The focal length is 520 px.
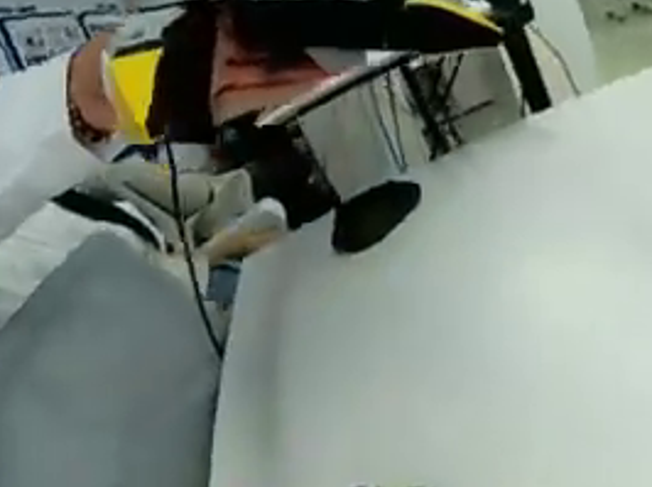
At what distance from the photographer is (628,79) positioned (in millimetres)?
525

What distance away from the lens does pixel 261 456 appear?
1.018 ft

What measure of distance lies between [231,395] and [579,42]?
76.28 inches

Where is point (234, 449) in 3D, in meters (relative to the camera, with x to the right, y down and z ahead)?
(-0.067, 0.136, 0.329)

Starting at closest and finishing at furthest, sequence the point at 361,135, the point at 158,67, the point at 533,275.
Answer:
1. the point at 158,67
2. the point at 533,275
3. the point at 361,135

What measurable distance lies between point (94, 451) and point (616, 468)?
1.011ft

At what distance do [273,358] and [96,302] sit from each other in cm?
16.0

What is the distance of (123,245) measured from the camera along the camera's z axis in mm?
478

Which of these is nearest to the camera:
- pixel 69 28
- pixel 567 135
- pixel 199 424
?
pixel 199 424

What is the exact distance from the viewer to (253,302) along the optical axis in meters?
0.50

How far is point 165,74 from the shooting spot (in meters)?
0.16

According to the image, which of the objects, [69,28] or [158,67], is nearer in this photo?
[158,67]

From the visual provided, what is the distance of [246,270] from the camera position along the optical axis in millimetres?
582

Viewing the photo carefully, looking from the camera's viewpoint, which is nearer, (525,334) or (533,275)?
(525,334)

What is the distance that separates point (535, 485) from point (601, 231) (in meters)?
0.20

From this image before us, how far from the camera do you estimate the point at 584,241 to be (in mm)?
320

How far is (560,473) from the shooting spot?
19.3 centimetres

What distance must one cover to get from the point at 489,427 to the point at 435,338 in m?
0.09

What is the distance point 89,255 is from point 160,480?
21.9 cm

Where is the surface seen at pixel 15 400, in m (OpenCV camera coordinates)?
(-0.217, 0.096, 0.294)

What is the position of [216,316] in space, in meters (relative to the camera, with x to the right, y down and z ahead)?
(-0.110, 0.070, 0.503)

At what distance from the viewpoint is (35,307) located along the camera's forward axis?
36.9 cm

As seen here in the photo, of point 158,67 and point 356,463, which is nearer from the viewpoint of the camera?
point 158,67
